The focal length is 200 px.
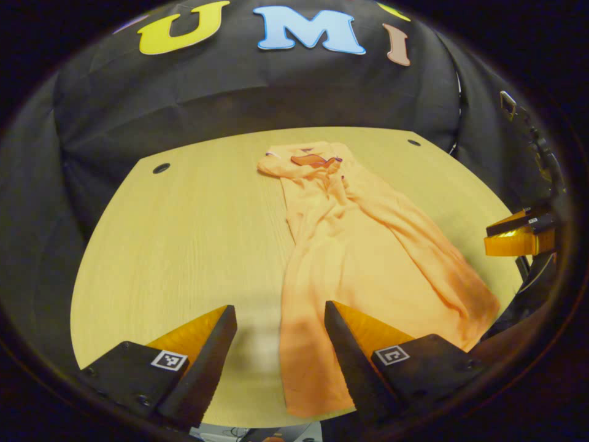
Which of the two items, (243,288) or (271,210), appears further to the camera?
(271,210)

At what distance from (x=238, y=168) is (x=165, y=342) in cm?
43.2

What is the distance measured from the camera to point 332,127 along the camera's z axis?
0.683 meters

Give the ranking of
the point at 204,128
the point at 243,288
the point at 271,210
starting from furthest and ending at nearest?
1. the point at 204,128
2. the point at 271,210
3. the point at 243,288

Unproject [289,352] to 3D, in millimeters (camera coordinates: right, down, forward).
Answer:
(-1, 155, 163)

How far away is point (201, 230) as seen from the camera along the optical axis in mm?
288

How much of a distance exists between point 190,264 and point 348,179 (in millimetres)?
334

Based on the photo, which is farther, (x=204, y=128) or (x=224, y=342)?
(x=204, y=128)

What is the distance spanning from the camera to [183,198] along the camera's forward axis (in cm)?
35.4

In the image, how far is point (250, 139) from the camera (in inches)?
23.33

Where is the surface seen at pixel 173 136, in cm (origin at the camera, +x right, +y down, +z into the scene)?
(-43.2, -35.9, 55.8)

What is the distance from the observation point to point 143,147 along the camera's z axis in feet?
1.769

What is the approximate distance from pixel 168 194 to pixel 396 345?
0.472 metres

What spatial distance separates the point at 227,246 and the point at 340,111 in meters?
0.712

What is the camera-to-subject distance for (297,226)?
28.9 cm

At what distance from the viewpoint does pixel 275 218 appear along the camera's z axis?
311mm

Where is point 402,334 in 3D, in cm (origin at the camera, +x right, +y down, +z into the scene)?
(6.6, 7.4, 8.5)

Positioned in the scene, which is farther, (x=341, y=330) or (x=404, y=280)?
(x=404, y=280)

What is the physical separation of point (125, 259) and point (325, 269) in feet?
1.064

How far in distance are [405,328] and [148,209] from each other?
0.506m

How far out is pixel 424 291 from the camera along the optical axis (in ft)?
0.675

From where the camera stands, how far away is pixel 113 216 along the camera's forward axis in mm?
325

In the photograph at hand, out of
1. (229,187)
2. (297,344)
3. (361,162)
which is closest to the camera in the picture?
(297,344)
